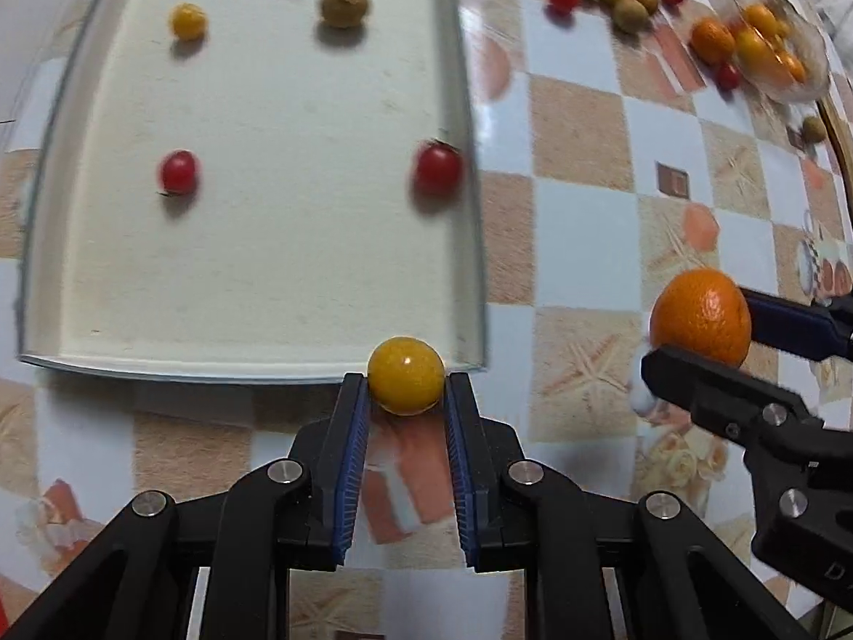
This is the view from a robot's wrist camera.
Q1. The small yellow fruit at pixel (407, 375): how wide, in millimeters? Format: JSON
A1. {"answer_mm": 21}

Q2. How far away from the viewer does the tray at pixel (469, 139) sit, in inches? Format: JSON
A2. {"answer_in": 7.5}

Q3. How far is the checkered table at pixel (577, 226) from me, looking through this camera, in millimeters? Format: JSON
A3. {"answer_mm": 223}

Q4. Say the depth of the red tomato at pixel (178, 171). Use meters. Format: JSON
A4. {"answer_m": 0.186}

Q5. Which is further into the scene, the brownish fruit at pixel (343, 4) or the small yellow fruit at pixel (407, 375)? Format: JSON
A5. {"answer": "brownish fruit"}

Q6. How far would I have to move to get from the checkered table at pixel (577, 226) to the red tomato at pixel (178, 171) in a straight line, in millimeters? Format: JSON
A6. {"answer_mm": 201}

